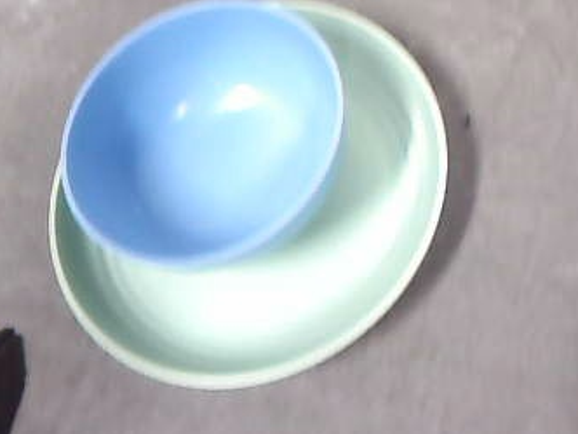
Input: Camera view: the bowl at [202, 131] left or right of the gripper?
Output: Hmm, left.
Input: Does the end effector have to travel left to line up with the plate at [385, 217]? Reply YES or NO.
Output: NO
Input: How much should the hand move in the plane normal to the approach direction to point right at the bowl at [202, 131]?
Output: Shift 5.8 centimetres left and 6.3 centimetres down.
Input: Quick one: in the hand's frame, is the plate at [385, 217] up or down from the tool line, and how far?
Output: The gripper should go 8.7 centimetres down.
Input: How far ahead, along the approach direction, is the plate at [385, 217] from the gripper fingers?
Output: About 23.6 centimetres.
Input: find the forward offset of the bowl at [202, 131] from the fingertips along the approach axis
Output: About 29.0 centimetres, forward only.
